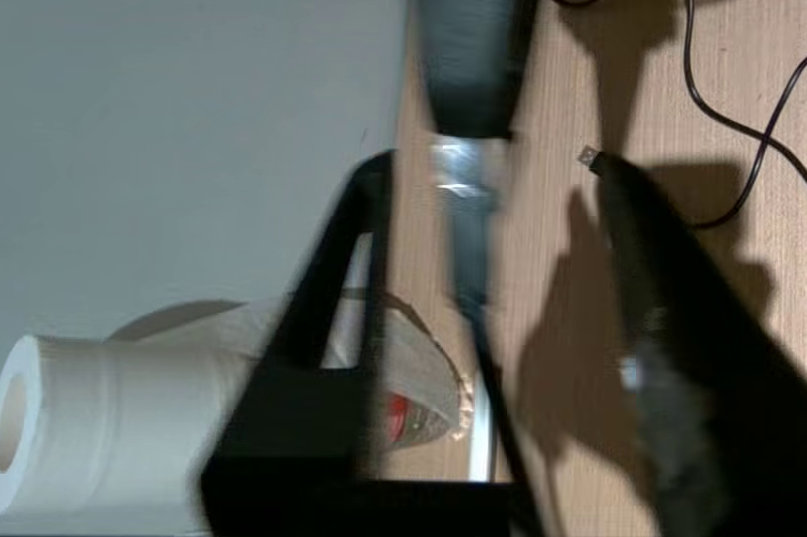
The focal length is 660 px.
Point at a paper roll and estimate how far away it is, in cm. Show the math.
Pixel: (105, 419)
Edge pixels: (110, 506), (121, 342)
Apparent size = √((121 − 110)² + (506 − 342)²) = 164 px
Real size ≈ 7.7 cm
Depth = focal length × real size ÷ apparent size = 660 × 7.7 ÷ 164 = 31.0 cm
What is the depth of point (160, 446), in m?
0.311
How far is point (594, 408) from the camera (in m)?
0.426
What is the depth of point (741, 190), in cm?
35.8
